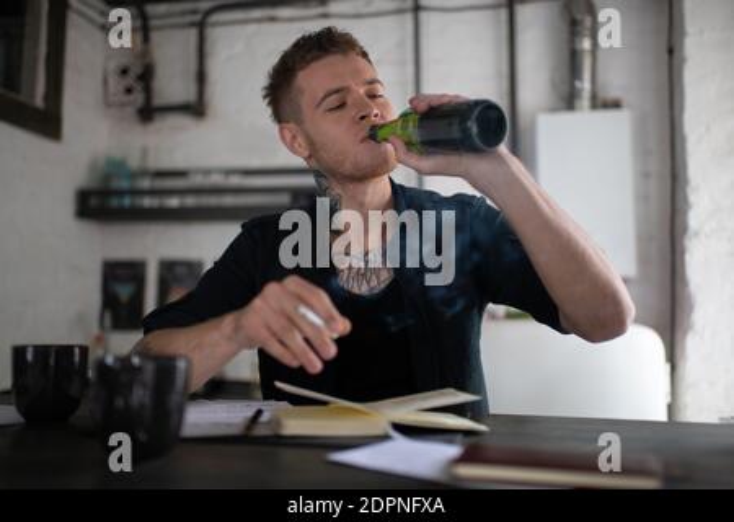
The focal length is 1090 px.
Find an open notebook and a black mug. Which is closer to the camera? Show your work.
Open notebook: at (371, 413), depth ≈ 119.4 cm
Black mug: at (141, 402), depth ≈ 104.2 cm
Comparison: 104.2 < 119.4
Closer to the camera: black mug
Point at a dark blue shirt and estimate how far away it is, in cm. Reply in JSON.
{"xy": [421, 312], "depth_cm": 165.5}
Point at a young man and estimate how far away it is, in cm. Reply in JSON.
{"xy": [380, 297], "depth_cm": 167.1}
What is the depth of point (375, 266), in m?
1.712
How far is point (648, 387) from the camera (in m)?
2.003
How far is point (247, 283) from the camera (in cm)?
175.1
